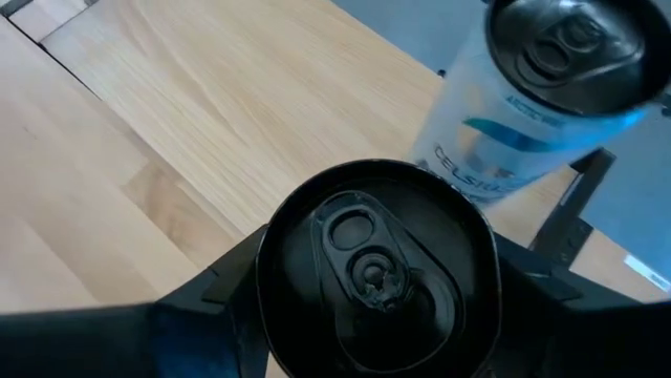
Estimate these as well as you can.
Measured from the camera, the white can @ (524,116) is 95 millimeters away.
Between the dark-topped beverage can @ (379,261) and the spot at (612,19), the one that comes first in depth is the dark-topped beverage can @ (379,261).
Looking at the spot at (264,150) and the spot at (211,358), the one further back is the spot at (264,150).
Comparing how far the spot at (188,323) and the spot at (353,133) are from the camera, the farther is the spot at (353,133).
